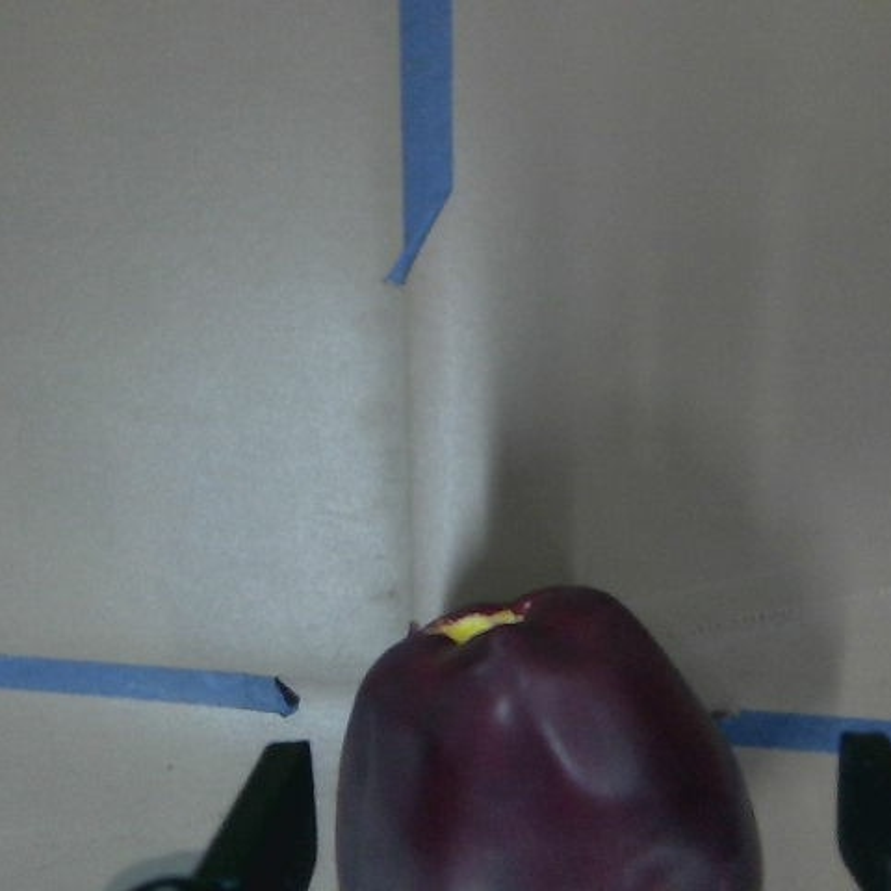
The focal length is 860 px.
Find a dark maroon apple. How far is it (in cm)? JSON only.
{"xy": [529, 750], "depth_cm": 14.1}
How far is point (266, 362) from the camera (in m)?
0.184
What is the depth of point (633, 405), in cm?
17.7
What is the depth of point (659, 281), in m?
0.169
